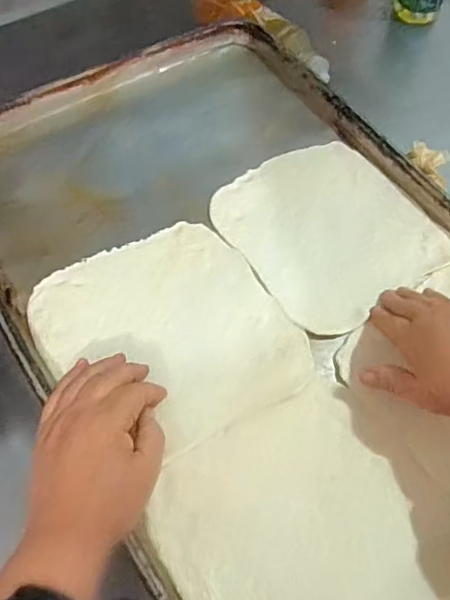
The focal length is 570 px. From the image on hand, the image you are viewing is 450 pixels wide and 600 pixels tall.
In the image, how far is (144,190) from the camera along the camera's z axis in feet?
1.861

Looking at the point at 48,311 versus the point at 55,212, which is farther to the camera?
the point at 55,212

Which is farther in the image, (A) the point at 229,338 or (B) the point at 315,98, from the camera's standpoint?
(B) the point at 315,98

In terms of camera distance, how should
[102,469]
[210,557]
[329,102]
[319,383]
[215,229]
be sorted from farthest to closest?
[329,102], [215,229], [319,383], [210,557], [102,469]

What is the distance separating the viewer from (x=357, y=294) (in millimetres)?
514

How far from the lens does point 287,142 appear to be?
1.998 feet

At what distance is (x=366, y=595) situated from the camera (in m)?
0.397

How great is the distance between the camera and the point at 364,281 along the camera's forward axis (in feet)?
1.707

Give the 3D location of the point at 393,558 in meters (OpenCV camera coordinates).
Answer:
(0.120, 0.182, 0.405)

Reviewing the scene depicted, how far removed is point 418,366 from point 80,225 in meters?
0.329

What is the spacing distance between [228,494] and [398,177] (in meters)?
0.350

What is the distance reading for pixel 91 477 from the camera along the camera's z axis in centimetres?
36.4

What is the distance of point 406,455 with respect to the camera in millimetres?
435

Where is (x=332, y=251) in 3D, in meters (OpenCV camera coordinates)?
(0.102, -0.047, 0.536)

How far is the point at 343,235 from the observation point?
54.5 cm

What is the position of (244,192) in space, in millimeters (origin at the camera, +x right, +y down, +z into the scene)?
(20, -106, 561)

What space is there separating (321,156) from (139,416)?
33.5 centimetres

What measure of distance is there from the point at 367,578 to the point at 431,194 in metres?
0.351

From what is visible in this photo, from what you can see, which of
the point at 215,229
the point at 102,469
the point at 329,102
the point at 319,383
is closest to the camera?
the point at 102,469

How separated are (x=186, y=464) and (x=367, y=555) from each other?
146 mm

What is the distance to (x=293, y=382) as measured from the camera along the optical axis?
0.467 metres

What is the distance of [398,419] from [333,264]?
0.508 feet

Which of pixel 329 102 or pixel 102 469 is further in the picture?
pixel 329 102
